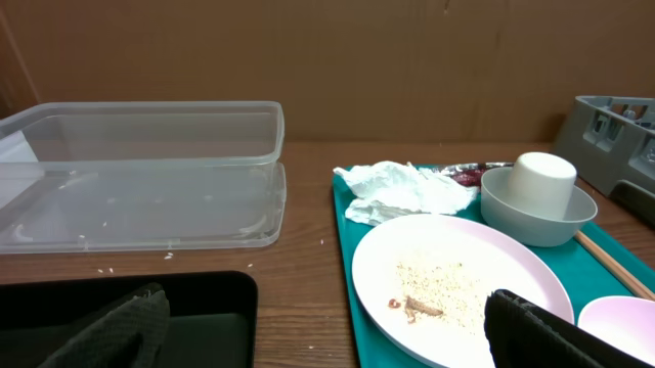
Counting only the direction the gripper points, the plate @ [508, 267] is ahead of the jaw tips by 18.6 cm.
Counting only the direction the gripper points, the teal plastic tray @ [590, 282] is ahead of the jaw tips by 17.7 cm.
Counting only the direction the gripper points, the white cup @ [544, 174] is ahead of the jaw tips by 24.2 cm.
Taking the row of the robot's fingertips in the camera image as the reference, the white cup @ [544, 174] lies above it.
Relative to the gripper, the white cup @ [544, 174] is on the right.
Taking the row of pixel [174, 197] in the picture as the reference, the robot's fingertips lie below it.
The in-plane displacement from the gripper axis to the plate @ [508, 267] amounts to 17.7 cm to the right and 14.4 cm down.
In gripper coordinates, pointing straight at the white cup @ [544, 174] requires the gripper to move down.
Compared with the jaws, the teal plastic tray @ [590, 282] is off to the right.
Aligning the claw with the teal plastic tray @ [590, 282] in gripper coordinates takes 25.6 cm to the right and 15.5 cm down.
